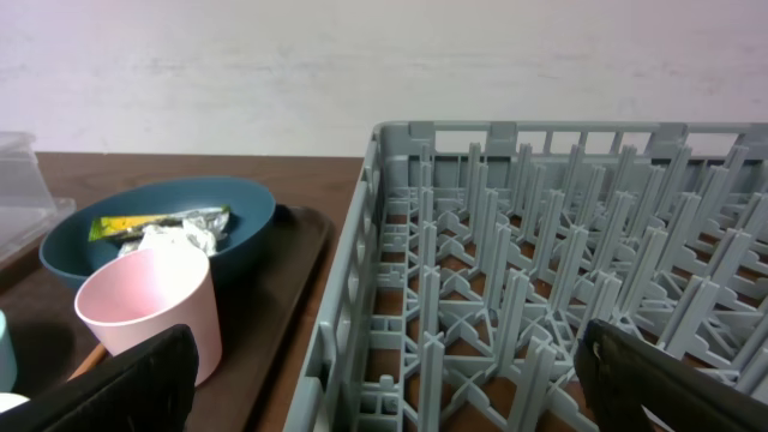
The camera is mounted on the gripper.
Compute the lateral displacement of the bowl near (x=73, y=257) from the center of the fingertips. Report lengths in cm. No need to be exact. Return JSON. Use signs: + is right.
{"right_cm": -29}
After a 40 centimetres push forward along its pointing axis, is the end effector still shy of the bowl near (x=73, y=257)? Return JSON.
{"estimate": false}
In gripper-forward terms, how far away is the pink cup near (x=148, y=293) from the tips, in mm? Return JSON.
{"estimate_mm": 155}
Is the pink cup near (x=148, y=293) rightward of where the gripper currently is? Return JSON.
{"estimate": false}
